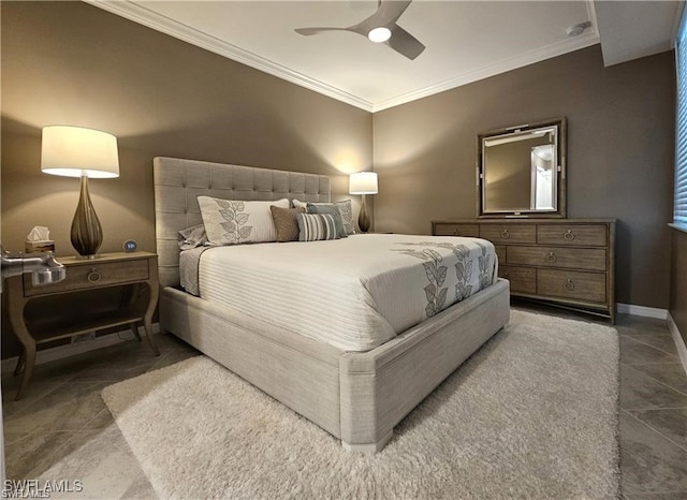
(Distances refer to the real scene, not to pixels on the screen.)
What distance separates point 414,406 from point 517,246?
224cm

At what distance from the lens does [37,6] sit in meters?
2.13

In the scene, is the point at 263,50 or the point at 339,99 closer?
the point at 263,50

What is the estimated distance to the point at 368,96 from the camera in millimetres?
4426

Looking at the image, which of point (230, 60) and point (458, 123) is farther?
point (458, 123)

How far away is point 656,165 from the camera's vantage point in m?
2.80

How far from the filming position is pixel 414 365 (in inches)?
58.9

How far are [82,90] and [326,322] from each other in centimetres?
247

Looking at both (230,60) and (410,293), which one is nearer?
(410,293)

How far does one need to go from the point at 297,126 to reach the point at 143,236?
6.81ft

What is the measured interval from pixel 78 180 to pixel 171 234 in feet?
2.27

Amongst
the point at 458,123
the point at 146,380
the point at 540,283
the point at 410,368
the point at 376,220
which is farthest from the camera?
the point at 376,220

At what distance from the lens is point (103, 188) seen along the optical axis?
2.44 metres

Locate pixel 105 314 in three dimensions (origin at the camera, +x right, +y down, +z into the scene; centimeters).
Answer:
(-169, 46, 234)

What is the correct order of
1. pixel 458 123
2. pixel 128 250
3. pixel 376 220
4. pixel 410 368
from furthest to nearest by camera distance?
pixel 376 220, pixel 458 123, pixel 128 250, pixel 410 368

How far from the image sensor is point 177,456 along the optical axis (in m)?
1.32

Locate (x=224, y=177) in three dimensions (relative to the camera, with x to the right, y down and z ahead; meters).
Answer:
(-1.08, -0.66, 2.99)

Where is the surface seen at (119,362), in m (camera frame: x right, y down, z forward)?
(-1.50, 0.75, 2.20)

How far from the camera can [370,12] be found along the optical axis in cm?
254

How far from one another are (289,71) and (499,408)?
3645 mm

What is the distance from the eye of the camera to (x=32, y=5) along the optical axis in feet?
6.96

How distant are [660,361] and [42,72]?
4424mm

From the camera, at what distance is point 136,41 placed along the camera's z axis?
2586 mm
